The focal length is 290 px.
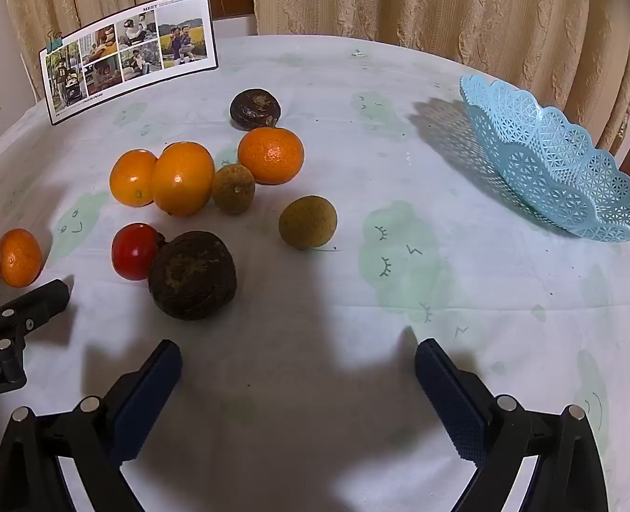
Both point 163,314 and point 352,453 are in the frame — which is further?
point 163,314

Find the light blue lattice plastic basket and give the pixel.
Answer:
(547, 162)

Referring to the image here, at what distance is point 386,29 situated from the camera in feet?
1.758

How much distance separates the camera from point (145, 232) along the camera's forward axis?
0.124 metres

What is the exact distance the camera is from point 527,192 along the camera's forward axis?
0.508 feet

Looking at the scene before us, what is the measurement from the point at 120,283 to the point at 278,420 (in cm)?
10.8

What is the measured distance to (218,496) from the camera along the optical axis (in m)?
0.076

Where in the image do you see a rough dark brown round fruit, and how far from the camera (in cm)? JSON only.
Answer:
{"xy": [192, 275], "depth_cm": 11.1}

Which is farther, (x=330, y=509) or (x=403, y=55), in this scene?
(x=403, y=55)

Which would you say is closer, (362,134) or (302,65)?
(362,134)

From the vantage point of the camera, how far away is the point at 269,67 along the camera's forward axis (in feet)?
1.096

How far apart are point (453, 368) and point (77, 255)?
21.0 cm

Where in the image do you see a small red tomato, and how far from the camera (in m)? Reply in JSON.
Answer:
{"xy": [134, 251], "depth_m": 0.119}

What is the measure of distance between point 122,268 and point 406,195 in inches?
6.70

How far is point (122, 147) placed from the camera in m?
0.213

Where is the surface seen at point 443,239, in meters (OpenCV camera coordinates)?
(0.075, -0.010, 0.156)

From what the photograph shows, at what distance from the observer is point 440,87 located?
326 millimetres

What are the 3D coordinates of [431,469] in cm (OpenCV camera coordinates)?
(4.9, 8.5, 8.5)

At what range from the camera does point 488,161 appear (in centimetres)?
21.4

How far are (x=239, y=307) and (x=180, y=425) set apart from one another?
6.0 cm
